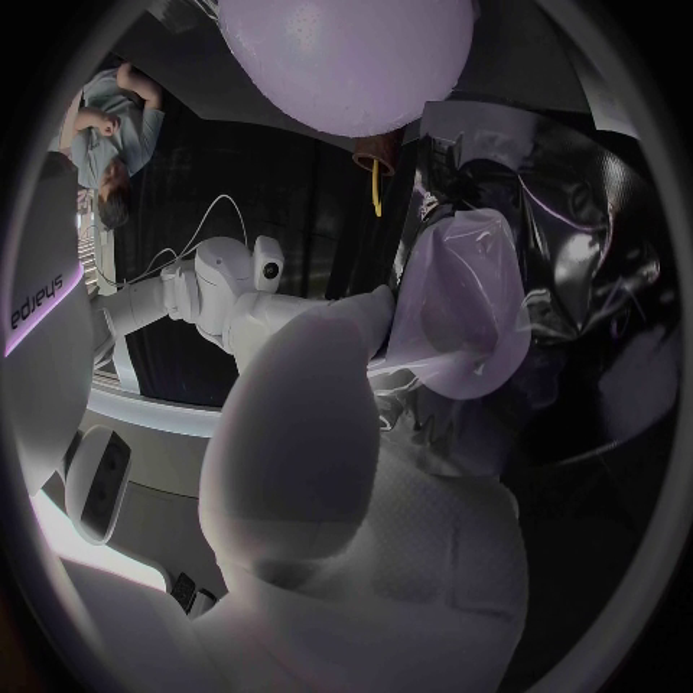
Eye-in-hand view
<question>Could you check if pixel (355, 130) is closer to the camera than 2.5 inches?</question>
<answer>No</answer>
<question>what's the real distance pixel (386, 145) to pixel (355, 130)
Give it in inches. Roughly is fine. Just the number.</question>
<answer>8</answer>
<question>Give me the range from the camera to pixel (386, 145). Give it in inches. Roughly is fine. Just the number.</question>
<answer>10</answer>
